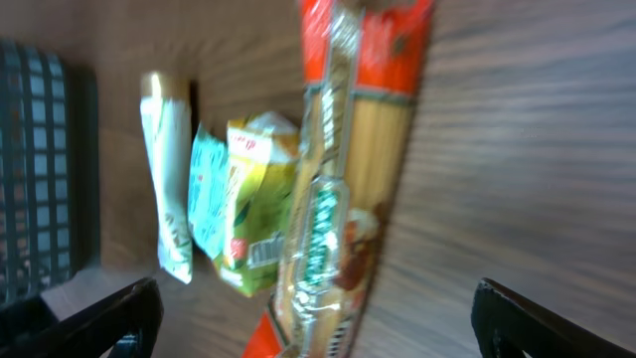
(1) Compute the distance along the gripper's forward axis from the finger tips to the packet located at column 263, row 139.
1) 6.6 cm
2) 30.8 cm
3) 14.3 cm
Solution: 3
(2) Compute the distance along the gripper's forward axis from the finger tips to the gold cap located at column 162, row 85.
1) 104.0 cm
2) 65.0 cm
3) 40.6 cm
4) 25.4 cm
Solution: 4
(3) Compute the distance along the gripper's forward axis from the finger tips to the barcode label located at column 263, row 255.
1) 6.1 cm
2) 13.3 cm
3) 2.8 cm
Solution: 2
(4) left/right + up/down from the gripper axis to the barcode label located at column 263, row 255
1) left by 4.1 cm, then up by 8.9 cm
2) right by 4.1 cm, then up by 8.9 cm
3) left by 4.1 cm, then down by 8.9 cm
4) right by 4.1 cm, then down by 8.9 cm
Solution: 3
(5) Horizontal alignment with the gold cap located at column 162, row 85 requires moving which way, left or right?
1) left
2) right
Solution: 1
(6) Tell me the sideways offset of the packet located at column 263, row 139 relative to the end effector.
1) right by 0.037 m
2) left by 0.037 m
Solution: 2
